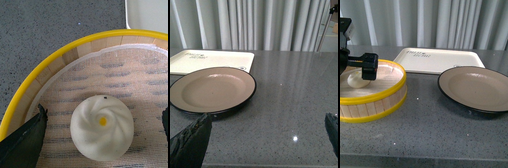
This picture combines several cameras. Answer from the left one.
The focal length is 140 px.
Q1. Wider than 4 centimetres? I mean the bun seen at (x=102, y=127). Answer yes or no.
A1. Yes.

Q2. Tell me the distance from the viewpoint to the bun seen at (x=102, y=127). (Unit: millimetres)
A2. Maybe 106 millimetres.

